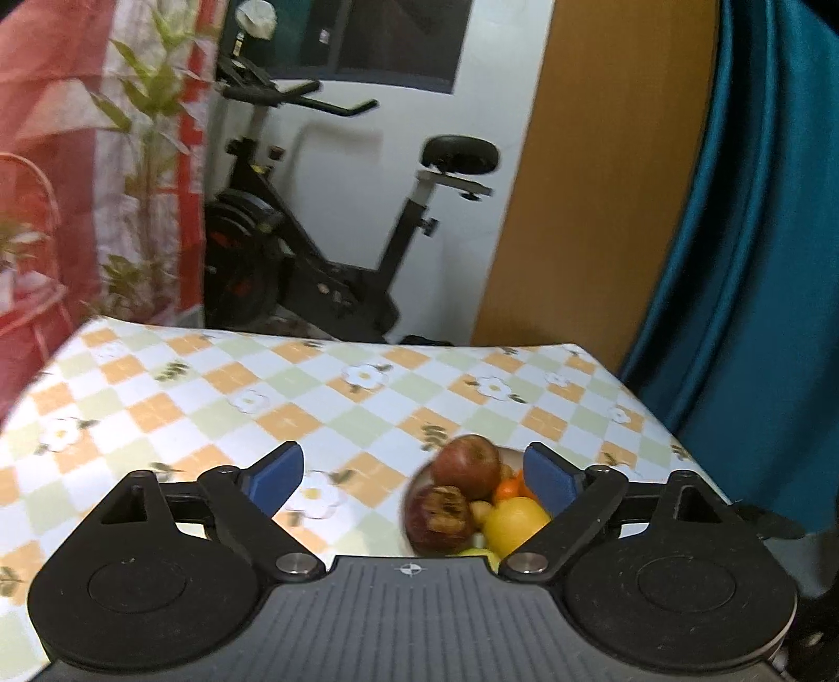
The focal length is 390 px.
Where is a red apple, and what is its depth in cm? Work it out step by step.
Pixel: (467, 462)
Edges: (439, 451), (500, 480)
Size in the image = sqrt((500 - 439)^2 + (480 - 451)^2) = 68 px
Physical size: about 6.0 cm
Depth = focal length * physical size / size in the image = 390 * 6.0 / 68 = 34.4 cm
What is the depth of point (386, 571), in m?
0.059
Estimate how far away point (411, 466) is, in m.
0.386
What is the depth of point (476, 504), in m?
0.315
